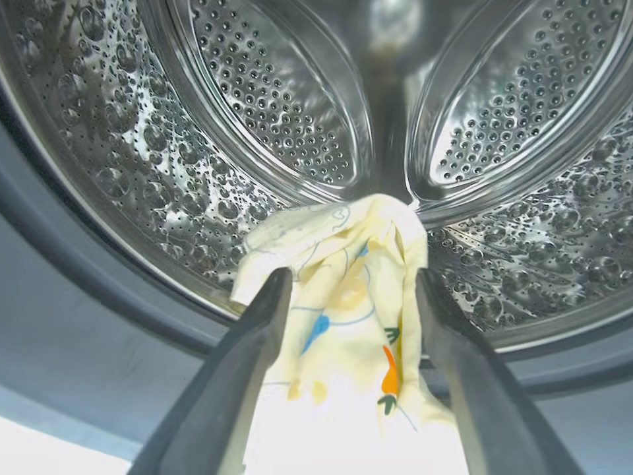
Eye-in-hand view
Can you tell me which is farther away, the surface at (x=532, y=80) or the clothes at (x=354, y=291)?
surface at (x=532, y=80)
The surface at (x=479, y=392) and the surface at (x=12, y=237): which one is nearer to the camera?
surface at (x=479, y=392)
Which object has the greater depth, the surface at (x=533, y=55) or the surface at (x=372, y=158)?
surface at (x=372, y=158)
Looking at this photo, is the surface at (x=178, y=320) or the surface at (x=461, y=144) farther from where the picture was taken?
surface at (x=461, y=144)
Any idea how far the clothes at (x=354, y=291) is from the surface at (x=178, y=320)? Give it in m. Digits only.
0.102
